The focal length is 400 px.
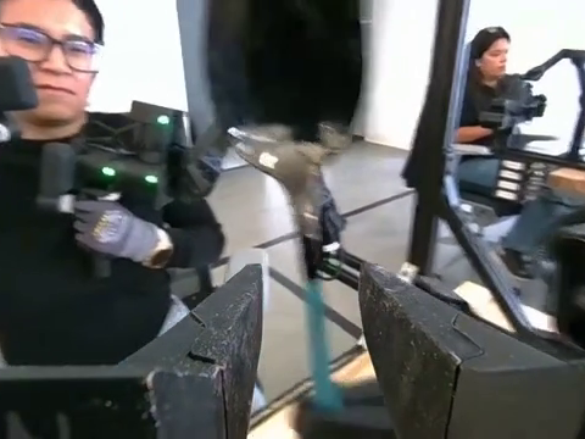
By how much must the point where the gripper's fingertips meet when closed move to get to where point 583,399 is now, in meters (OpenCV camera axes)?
(0.022, -0.001, -0.068)

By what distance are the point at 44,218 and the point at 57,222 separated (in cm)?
1.7

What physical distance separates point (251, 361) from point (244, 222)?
3009 millimetres

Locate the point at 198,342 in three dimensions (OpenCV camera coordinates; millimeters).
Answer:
(-16, 20, 65)

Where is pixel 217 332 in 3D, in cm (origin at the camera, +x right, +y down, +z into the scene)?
(-1.3, 1.9, 6.9)

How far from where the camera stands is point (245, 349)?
0.249 ft

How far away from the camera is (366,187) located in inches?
141.39

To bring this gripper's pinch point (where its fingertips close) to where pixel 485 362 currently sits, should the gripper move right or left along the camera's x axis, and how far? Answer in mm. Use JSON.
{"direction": "right", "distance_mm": 21}

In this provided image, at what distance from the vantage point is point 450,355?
64mm

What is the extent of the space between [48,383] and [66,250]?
61.1 cm

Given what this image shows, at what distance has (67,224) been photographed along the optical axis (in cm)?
55.8

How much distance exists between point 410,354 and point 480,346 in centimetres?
1.5

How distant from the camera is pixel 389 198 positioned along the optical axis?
3.390m

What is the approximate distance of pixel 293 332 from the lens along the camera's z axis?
1.865 metres

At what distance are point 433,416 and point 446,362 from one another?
1.3cm

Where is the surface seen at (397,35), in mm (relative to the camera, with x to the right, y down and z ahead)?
(1073, -1871, 4108)

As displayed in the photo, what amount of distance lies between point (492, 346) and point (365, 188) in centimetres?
355.5

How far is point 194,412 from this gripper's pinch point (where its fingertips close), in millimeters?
68

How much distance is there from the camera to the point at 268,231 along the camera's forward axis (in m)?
2.928

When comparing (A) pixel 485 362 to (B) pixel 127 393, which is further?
(A) pixel 485 362

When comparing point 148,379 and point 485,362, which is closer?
point 148,379

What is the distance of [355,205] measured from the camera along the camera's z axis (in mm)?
3198

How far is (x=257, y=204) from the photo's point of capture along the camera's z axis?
3.433m

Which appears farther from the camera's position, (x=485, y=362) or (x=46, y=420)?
(x=485, y=362)
